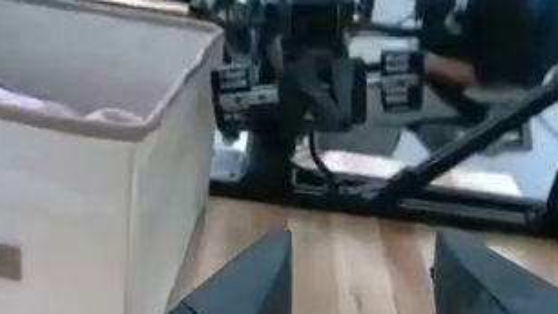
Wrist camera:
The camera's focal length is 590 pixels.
[INFO] nearer the camera, the spot at pixel (476, 236) or the spot at pixel (82, 187): the spot at pixel (82, 187)
[INFO] nearer the camera, the spot at pixel (338, 205) or the spot at pixel (460, 24): the spot at pixel (338, 205)
[INFO] nearer the camera, the spot at pixel (511, 298) or the spot at pixel (48, 278): the spot at pixel (511, 298)
[INFO] the spot at pixel (6, 298) camera depth: 39 centimeters
